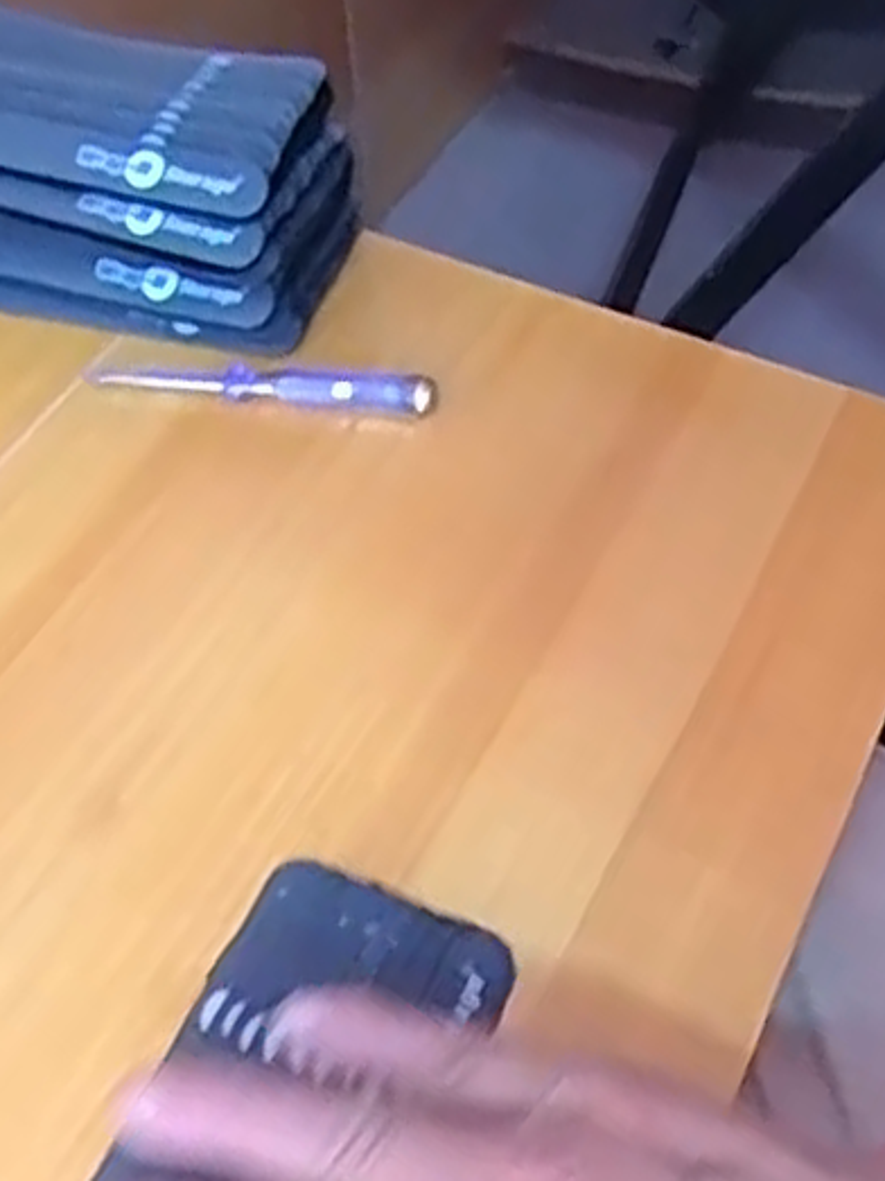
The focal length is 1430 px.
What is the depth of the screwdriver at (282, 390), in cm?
48.9
